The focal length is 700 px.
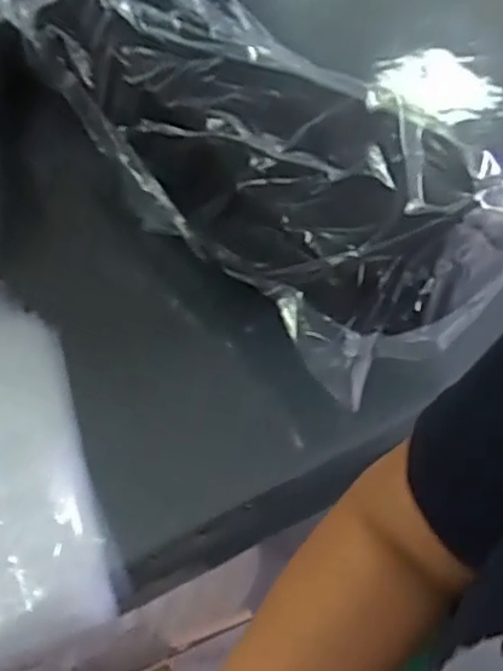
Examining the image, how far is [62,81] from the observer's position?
31.11 inches

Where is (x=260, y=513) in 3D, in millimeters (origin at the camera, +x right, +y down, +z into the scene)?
(8, 162, 632)

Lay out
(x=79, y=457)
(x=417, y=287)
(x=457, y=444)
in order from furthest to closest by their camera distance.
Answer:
(x=79, y=457), (x=417, y=287), (x=457, y=444)

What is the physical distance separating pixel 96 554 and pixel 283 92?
1.482 ft

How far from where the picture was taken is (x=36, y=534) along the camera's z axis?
0.60 metres

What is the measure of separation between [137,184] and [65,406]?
0.26 m

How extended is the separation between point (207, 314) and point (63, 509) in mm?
305

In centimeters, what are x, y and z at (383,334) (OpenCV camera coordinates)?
(10.1, -0.1, 54.1)

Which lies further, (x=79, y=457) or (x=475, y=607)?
(x=79, y=457)

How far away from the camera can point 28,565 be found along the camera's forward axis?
584 mm

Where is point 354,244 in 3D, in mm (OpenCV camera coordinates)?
(79, -69, 547)

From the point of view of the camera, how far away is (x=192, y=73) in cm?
69.3

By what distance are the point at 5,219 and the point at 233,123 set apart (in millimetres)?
484

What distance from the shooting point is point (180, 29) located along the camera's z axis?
0.73m

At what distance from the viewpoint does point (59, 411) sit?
0.68 meters

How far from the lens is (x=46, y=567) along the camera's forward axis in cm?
58.3

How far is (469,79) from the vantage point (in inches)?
41.80

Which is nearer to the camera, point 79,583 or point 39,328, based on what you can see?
point 79,583

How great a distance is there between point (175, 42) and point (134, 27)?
0.05m

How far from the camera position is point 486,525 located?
0.40m

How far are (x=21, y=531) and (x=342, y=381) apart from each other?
0.31 metres

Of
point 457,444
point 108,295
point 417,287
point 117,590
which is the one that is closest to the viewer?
point 457,444

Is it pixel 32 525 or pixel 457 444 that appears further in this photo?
pixel 32 525
